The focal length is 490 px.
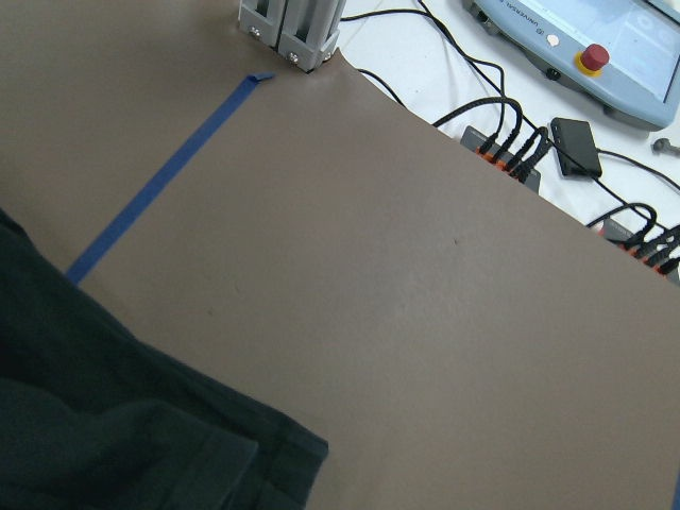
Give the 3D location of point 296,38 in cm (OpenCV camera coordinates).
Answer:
(-3.1, -15.0, 34.3)

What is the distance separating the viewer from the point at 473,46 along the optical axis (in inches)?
22.90

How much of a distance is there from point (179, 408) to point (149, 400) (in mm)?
17

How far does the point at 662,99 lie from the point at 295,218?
0.522m

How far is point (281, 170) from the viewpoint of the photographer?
1.090ft

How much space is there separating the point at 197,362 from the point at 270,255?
0.255ft

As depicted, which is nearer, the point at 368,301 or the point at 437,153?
the point at 368,301

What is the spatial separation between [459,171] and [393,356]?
154 mm

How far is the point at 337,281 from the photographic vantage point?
1.036 ft

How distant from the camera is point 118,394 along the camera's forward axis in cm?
24.8

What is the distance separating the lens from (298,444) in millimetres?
266

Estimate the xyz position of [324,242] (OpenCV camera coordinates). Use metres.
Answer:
(-0.011, -0.007, 0.323)

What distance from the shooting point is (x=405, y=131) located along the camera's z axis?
37.3cm

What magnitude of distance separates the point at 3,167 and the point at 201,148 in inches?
4.42

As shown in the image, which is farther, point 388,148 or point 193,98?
point 388,148

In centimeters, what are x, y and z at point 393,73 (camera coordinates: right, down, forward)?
(5.7, -19.6, 53.5)

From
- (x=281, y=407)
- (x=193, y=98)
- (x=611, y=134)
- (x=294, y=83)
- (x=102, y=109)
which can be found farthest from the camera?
(x=611, y=134)

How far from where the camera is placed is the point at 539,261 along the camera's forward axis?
0.365 metres

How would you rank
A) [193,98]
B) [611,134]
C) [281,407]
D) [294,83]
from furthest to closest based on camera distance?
[611,134] > [294,83] > [193,98] > [281,407]

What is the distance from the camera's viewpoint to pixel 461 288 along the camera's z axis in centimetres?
33.9

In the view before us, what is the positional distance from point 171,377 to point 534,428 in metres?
0.227

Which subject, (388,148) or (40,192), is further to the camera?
(388,148)

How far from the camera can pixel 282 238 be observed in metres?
0.315
